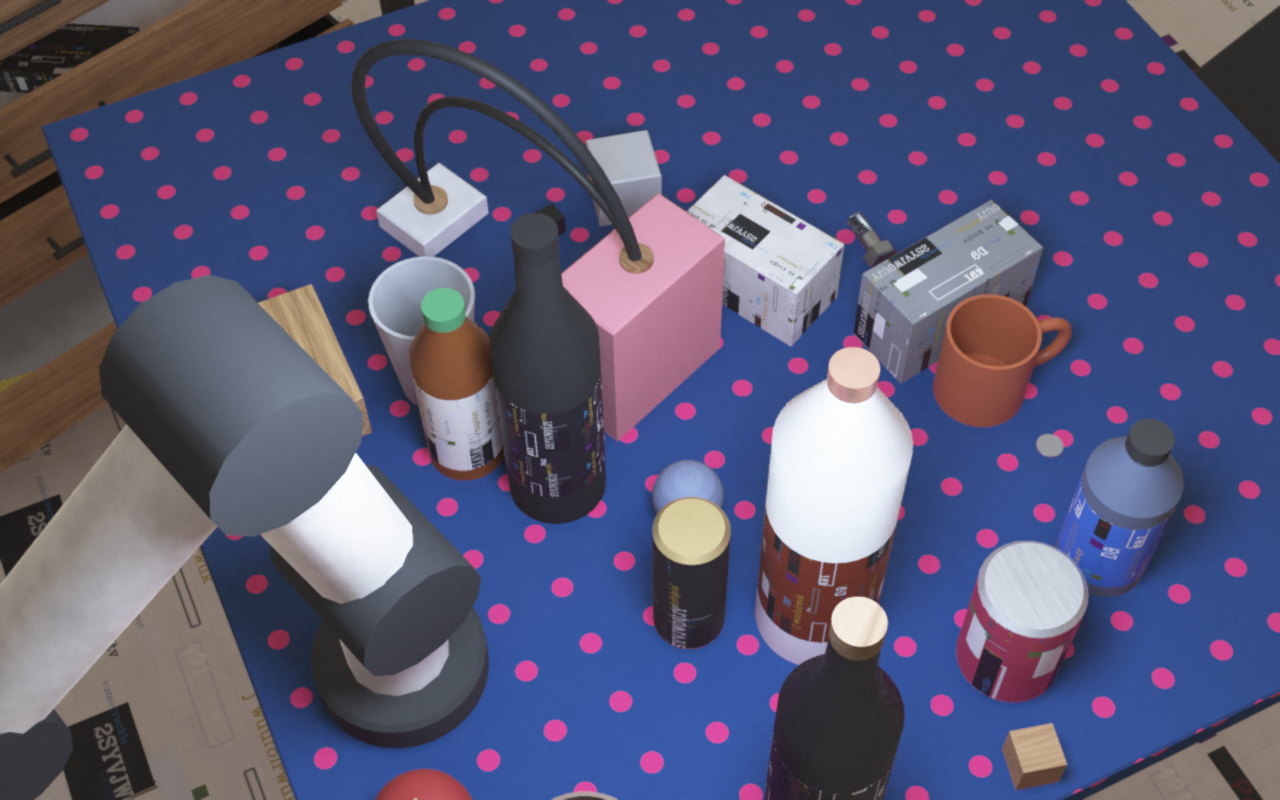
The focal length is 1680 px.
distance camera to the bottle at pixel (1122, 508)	4 feet
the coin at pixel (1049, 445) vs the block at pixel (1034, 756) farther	The coin
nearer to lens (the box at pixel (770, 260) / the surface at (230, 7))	The box at pixel (770, 260)
